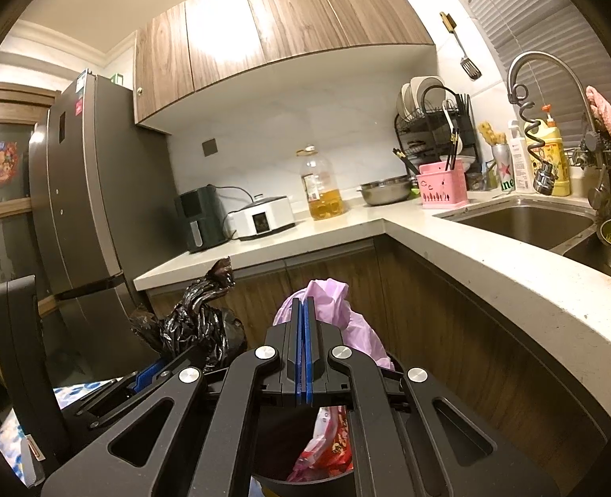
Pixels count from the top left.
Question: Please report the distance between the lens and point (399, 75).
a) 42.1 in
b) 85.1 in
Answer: a) 42.1 in

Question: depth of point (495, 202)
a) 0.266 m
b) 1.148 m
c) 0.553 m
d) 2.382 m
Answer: c) 0.553 m

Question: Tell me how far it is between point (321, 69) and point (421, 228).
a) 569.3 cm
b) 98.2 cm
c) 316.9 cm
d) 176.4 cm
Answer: b) 98.2 cm

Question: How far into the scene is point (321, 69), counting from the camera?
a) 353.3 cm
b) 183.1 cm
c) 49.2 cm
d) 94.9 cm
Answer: d) 94.9 cm

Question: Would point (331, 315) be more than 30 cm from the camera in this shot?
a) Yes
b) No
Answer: b) No

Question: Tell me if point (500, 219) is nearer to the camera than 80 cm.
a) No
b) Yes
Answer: b) Yes

